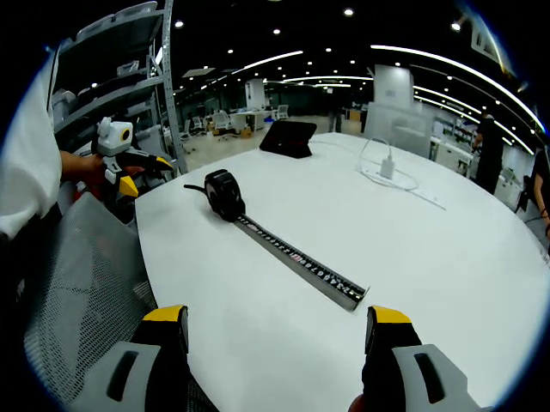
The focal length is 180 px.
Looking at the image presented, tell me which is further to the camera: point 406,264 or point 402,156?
point 402,156

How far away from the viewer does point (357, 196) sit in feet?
1.219

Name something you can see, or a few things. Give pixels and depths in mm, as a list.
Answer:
- black tape measure (224,193): 308 mm

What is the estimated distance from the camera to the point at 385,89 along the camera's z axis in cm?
290.3

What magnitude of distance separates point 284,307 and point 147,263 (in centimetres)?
24.7

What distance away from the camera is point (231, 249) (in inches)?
10.52

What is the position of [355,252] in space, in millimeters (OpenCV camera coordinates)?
(117, 54, 252)

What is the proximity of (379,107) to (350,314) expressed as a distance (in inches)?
47.55

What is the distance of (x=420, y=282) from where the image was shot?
0.632 ft

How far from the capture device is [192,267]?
0.239m

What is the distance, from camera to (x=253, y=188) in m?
0.415

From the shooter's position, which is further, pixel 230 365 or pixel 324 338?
pixel 324 338

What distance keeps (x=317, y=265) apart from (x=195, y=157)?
349.0 cm

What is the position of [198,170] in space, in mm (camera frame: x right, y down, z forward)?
(-286, -169, 598)

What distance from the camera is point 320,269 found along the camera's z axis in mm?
224

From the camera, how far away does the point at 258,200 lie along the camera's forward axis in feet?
1.223

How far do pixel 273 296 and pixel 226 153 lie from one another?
10.749 ft
